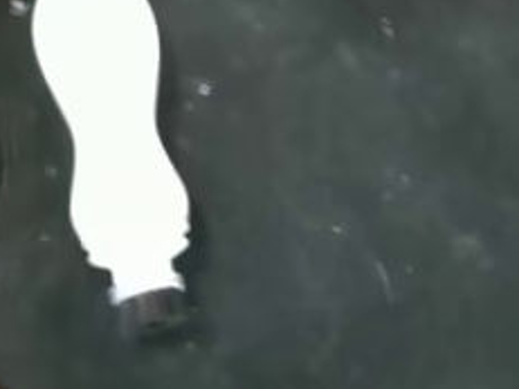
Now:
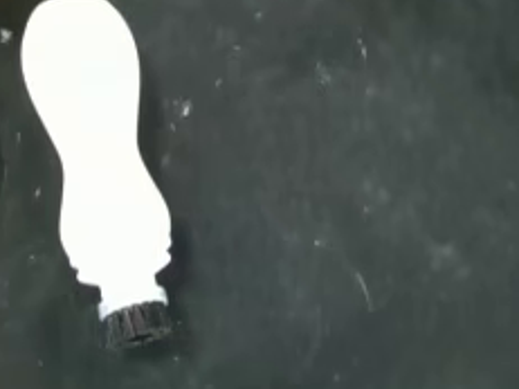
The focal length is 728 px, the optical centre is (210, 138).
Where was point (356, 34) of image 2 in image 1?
[382, 14]
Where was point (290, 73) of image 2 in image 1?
[313, 53]
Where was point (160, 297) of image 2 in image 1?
[175, 284]
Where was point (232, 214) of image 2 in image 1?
[250, 198]
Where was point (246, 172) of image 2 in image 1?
[265, 154]
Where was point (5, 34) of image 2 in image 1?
[17, 5]
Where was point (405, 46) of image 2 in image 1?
[433, 27]
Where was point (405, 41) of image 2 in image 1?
[433, 22]
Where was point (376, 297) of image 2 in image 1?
[397, 288]
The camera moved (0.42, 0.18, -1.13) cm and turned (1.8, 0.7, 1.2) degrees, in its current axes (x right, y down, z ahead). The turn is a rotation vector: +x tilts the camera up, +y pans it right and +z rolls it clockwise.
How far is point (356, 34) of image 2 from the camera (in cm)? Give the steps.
Same point in image 1: (382, 14)
Lens distortion: small
Corrected for the turn = (382, 14) rotated by (-1.8, -0.7, -1.2) degrees = (369, 34)
Shift in x = 369 - 356 = 13 px
Pixels from centre = 369 - 210 = 159 px
Depth = (focal length * move right - pixels from centre * move ahead) / shift = (728 * 0.42 - 159 * (-1.13)) / 13 = (305.76 - (-179.67)) / 13 = 485.43 / 13 = 37.3 cm
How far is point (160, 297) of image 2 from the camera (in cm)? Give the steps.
Same point in image 1: (175, 284)
Lens distortion: small
Corrected for the turn = (175, 284) rotated by (-1.8, -0.7, -1.2) degrees = (169, 309)
Shift in y = 309 - 297 = 12 px
Pixels from centre = 309 - 138 = 171 px
Depth = (focal length * move down - pixels from centre * move ahead) / shift = (728 * 0.18 - 171 * (-1.13)) / 12 = (131.04 - (-193.23)) / 12 = 324.27 / 12 = 27.0 cm
